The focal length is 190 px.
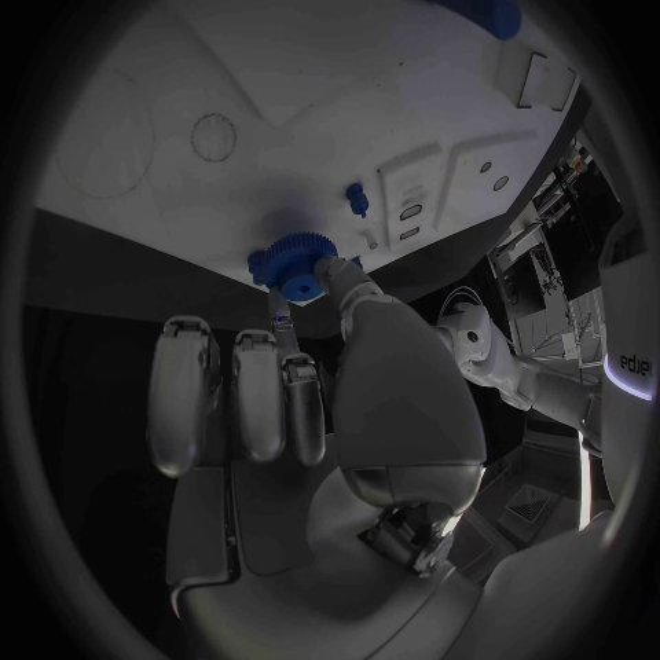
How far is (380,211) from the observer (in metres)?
0.16

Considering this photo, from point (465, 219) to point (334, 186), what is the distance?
200 mm

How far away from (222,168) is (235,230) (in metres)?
0.05

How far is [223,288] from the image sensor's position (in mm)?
189

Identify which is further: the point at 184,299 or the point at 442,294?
the point at 442,294

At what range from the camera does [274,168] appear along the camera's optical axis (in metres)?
0.09

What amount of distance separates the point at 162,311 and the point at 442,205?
0.34 metres

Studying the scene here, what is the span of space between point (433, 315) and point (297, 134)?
4.225ft

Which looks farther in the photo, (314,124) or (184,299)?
(184,299)

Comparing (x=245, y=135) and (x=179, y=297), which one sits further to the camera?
(x=179, y=297)

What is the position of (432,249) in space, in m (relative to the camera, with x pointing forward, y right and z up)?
(0.268, 0.179, 0.106)

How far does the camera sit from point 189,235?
0.352 feet

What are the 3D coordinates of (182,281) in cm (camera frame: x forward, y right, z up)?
(14.8, -14.2, 3.8)

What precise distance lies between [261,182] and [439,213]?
18.4cm

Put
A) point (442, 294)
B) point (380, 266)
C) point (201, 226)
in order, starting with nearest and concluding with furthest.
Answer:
point (201, 226) → point (380, 266) → point (442, 294)

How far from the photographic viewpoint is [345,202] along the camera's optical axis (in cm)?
13.9

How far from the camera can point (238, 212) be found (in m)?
0.11

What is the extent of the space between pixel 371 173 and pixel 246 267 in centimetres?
13.2

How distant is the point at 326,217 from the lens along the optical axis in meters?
0.15

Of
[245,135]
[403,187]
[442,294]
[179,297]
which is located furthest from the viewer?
[442,294]

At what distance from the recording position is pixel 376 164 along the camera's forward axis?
0.361ft

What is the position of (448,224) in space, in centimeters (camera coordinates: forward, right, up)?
(19.8, 16.4, 11.1)

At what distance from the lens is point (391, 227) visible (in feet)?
0.57
